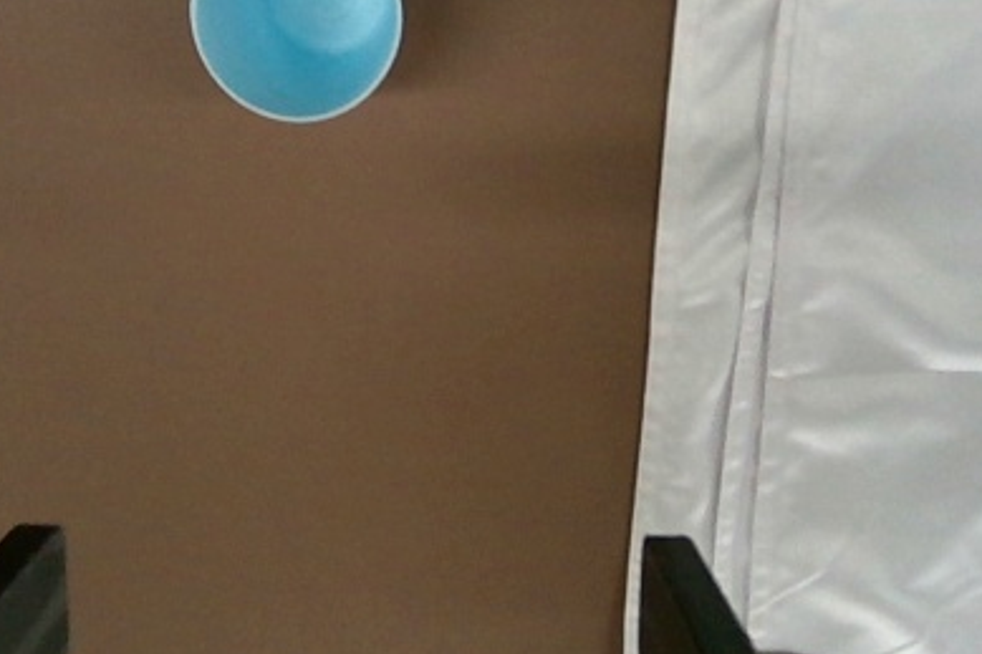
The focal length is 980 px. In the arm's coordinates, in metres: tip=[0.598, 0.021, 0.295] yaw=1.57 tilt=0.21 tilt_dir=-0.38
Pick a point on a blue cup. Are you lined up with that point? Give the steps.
Blue cup: pixel (296, 13)
Spot straight below the gripper: (443, 163)
Offset right in the picture ≈ -0.063 m
Offset up in the picture ≈ 0.069 m
Picture right, in the arm's axes = (cos(yaw), sin(yaw)) = (cos(1.57), sin(1.57)) = (0.001, 1.000)
Picture up, in the arm's axes = (-sin(yaw), cos(yaw)) = (-1.000, 0.001)
Move = offset right × picture right + offset up × picture up = -0.063 × (0.001, 1.000) + 0.069 × (-1.000, 0.001) = (-0.069, -0.063) m
Goal = tip + move = (0.598, 0.021) + (-0.069, -0.063) = (0.529, -0.042) m
Length of the move = √((-0.069)² + (-0.063)²) = 0.093 m
Lined up (within 0.02 m)? 0.093 ≥ 0.02, so no
